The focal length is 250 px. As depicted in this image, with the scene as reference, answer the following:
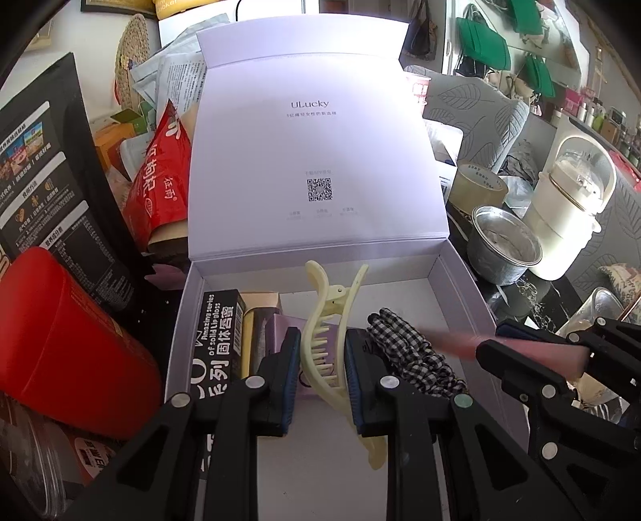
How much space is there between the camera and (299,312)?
21.4 centimetres

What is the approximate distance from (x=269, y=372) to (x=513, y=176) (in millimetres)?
1970

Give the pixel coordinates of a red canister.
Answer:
(68,345)

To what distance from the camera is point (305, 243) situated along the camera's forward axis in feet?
0.617

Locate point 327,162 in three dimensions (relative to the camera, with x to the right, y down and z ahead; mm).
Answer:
(7, -90, 189)

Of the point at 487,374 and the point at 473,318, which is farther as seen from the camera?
the point at 473,318

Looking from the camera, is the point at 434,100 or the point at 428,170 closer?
the point at 428,170

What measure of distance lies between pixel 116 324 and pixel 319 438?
0.176 meters

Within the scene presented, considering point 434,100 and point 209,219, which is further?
point 434,100

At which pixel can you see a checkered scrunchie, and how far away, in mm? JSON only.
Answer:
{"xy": [409, 353], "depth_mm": 144}

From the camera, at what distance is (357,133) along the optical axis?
191 millimetres

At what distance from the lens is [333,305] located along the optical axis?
122 millimetres

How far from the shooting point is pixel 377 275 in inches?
8.73

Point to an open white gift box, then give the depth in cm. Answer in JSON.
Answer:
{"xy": [461, 297], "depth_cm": 17.9}

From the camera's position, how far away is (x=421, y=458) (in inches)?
1.75

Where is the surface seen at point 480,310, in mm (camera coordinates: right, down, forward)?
(122, 29, 155)

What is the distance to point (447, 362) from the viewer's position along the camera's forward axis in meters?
0.179

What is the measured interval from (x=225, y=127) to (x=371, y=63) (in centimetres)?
17.5

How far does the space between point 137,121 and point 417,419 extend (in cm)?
50.1

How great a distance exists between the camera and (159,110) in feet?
0.868

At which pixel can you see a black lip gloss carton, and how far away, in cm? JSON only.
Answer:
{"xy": [218, 333], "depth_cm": 13.2}
